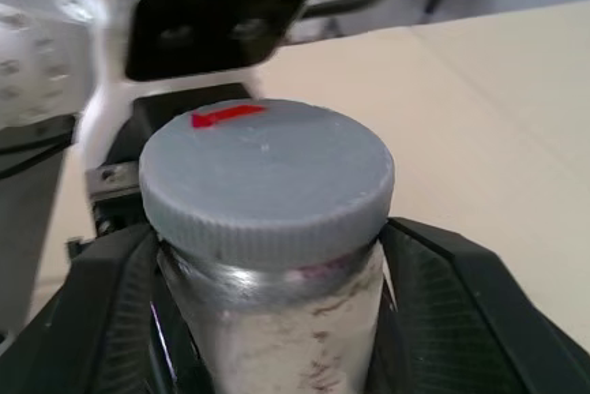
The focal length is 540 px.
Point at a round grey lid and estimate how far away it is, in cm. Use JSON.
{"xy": [259, 184], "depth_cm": 9.0}
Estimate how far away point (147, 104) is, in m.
0.148
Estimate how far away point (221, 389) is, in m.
0.104
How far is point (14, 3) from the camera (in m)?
0.190
